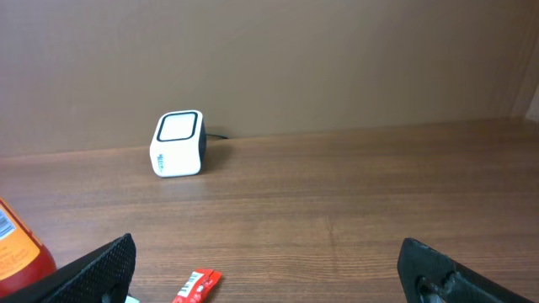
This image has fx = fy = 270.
In the gripper's frame of reference, is the bottle at (27, 261) up or down from the jaws' axis, and how much? Tell me briefly. Answer: Just 142 mm down.
After a 89 mm push forward along its pointing axis, is the end effector still shy of the bottle at (27, 261)? Answer: yes
What left-right shift would put the TCP in line with the bottle at (27, 261)? Tell me briefly. Answer: Probably 240 mm to the left.
